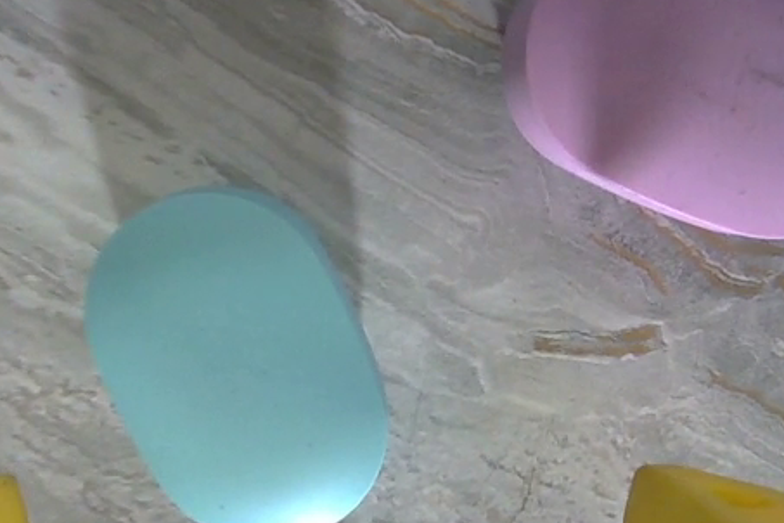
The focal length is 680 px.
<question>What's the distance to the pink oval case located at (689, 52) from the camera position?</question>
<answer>9.3cm</answer>
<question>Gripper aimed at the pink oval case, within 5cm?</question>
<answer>no</answer>
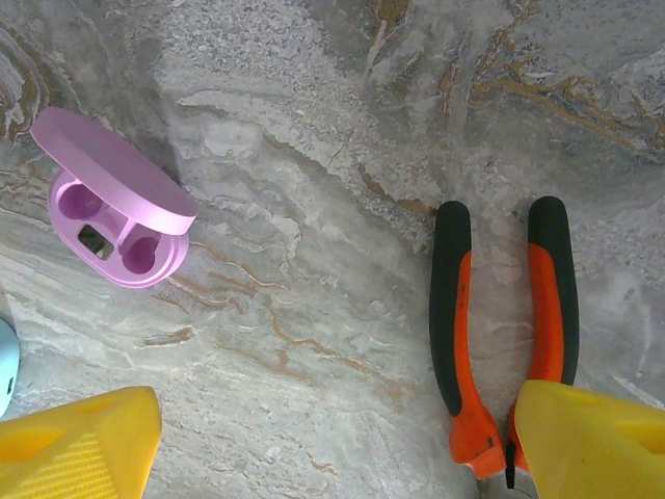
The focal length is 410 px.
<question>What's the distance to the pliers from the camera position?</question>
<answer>15.5cm</answer>
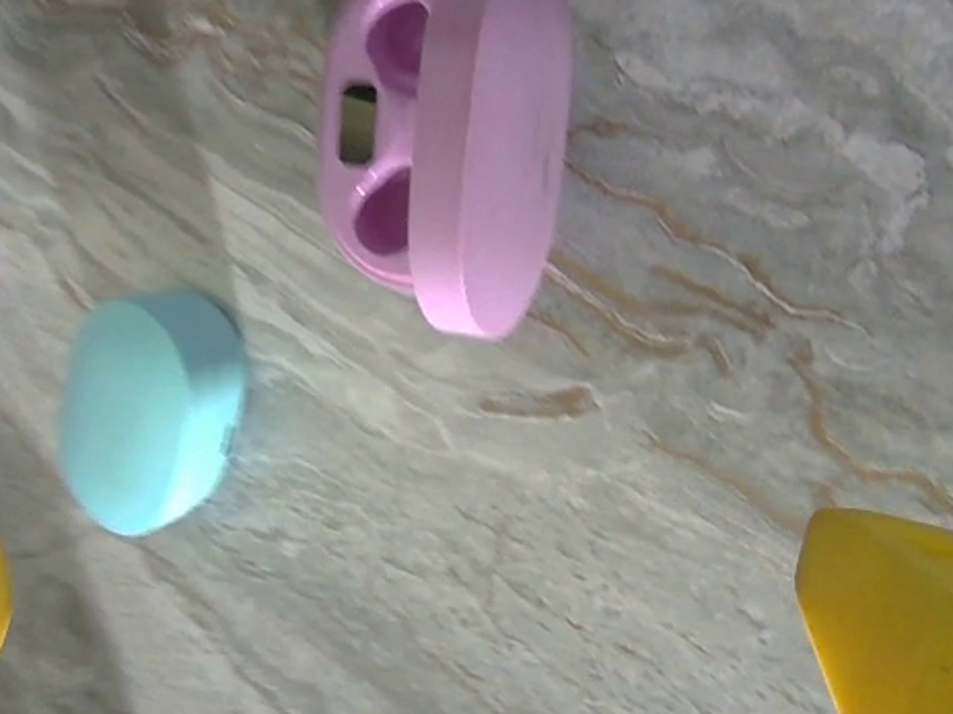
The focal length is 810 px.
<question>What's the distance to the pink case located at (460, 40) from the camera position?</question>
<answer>10.2cm</answer>
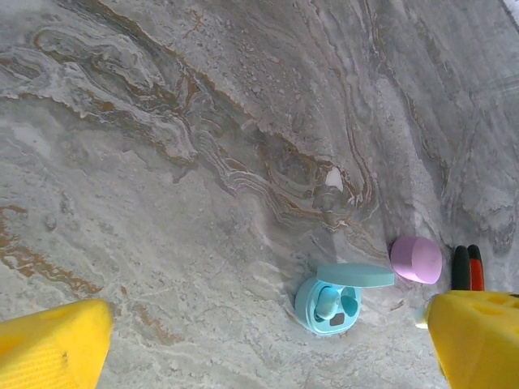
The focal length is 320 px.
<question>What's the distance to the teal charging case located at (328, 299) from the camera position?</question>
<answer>21.7cm</answer>
